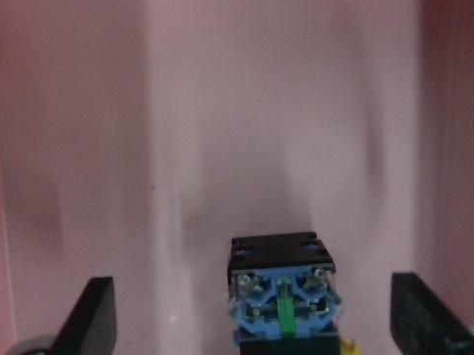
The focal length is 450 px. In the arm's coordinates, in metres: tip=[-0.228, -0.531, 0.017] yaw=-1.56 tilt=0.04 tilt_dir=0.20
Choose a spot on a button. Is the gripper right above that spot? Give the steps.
Button: at (281, 296)
Spot straight below the gripper: (250, 285)
Gap right in the image ≈ 0.009 m
Gap up in the image ≈ 0.003 m
Image right, in the arm's axes = (cos(yaw), sin(yaw)) = (cos(-1.56), sin(-1.56)) = (0.011, -1.000)
Image up, in the arm's axes = (-sin(yaw), cos(yaw)) = (1.000, 0.011)
Move = gap right × image right + gap up × image up = 0.009 × (0.011, -1.000) + 0.003 × (1.000, 0.011) = (0.003, -0.009) m
Goal = tip + move = (-0.228, -0.531) + (0.003, -0.009) = (-0.225, -0.540) m
Length of the move = √(0.003² + (-0.009)²) = 0.009 m
Lined up (within 0.02 m)? 0.009 < 0.02, so yes
